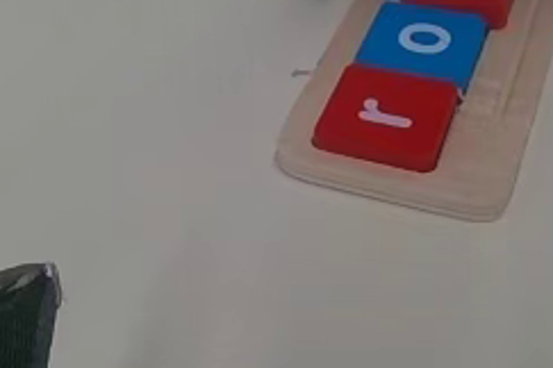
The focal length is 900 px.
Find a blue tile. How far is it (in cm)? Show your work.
Pixel: (413, 39)
Endpoints: (372, 25), (479, 56)
Apparent size = √((479 − 372)² + (56 − 25)²) = 111 px
Real size ≈ 3.0 cm
Distance from the camera = focal length × real size / apparent size = 900 × 3.0 / 111 = 24.3 cm
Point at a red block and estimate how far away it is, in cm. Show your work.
Pixel: (383, 114)
Endpoints: (328, 102), (447, 130)
Apparent size = √((447 − 328)² + (130 − 102)²) = 122 px
Real size ≈ 3.0 cm
Distance from the camera = focal length × real size / apparent size = 900 × 3.0 / 122 = 22.1 cm
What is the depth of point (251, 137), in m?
0.23
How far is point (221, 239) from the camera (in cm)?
20.6
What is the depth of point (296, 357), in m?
0.18
